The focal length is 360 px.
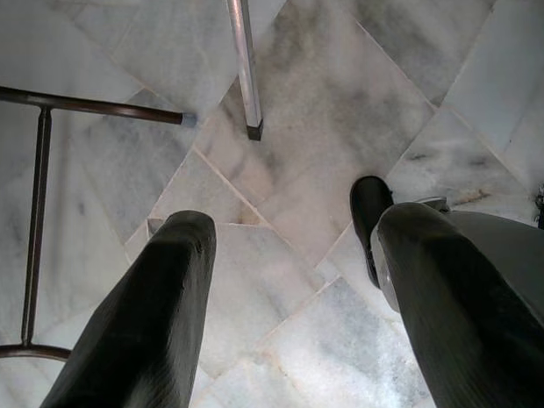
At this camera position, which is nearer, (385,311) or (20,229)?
(385,311)

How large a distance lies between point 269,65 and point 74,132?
0.400m

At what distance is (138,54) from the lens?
644 millimetres

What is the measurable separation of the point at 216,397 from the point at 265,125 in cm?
53.7

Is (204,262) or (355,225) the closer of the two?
(204,262)

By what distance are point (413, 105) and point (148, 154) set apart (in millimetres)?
475

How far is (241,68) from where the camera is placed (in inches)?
18.81

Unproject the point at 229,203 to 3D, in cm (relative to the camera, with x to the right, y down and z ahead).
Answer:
(-7.7, -0.1, 64.6)

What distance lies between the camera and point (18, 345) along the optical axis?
60.9 centimetres

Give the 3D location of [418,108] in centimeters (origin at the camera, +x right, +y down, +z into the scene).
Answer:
(24.0, -15.5, 57.3)

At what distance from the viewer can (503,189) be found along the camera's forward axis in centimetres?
56.4

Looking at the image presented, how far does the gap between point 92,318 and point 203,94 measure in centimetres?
61.5

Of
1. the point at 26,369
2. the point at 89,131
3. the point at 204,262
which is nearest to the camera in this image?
the point at 204,262

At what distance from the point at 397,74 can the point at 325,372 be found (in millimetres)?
538

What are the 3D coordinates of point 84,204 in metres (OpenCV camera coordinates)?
(-0.371, 0.000, 0.702)

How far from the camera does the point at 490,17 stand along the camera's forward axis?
54.1 centimetres

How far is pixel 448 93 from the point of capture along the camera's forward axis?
563 mm

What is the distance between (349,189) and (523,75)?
1.038 feet

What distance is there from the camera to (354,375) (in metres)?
0.639

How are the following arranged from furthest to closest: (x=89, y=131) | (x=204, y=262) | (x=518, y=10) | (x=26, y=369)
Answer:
(x=26, y=369)
(x=89, y=131)
(x=518, y=10)
(x=204, y=262)

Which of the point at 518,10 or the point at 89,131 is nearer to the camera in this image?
the point at 518,10

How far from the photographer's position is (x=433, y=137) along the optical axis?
0.574 metres

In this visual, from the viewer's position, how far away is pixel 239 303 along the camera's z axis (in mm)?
665
